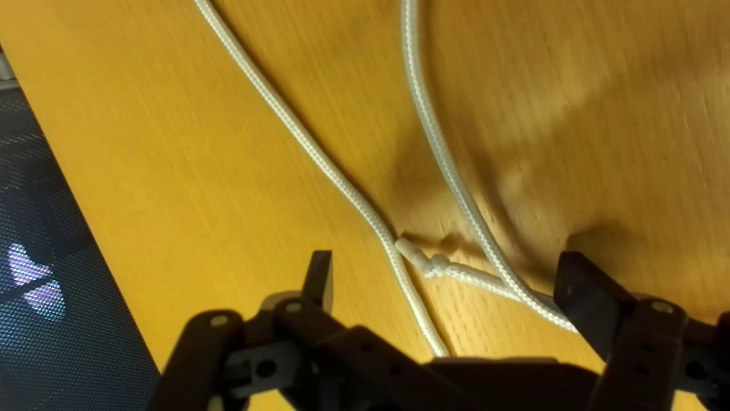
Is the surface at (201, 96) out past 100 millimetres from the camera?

Yes.

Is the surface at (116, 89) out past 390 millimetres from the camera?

No.

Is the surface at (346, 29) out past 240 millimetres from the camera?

No.

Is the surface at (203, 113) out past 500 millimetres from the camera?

No.

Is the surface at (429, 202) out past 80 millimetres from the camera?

Yes.

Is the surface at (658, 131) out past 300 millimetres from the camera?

No.

